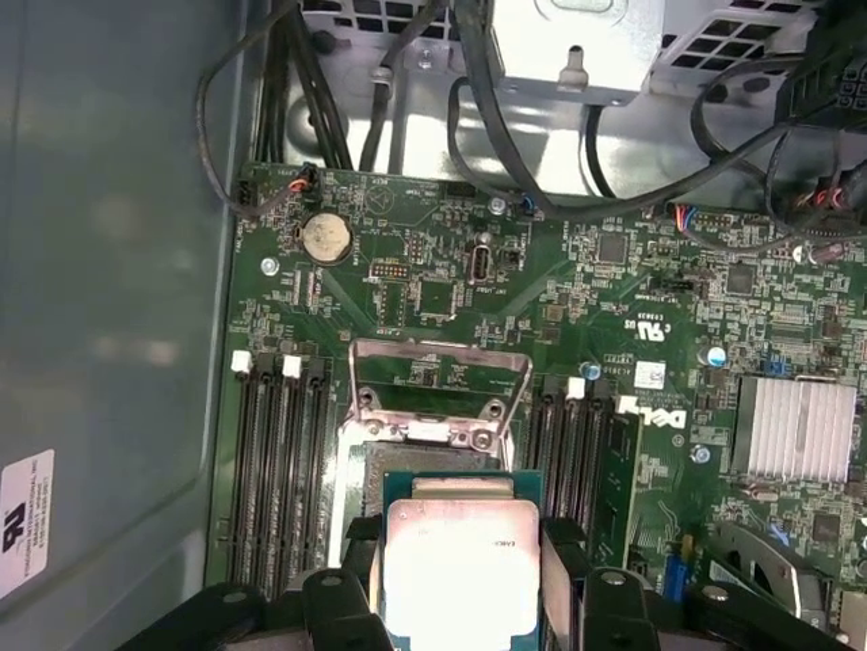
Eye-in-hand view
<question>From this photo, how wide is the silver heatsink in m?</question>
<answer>0.049 metres.</answer>
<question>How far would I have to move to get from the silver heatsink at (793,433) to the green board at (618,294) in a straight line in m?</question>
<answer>0.095 metres.</answer>
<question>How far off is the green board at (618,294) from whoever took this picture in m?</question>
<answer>0.237 metres.</answer>
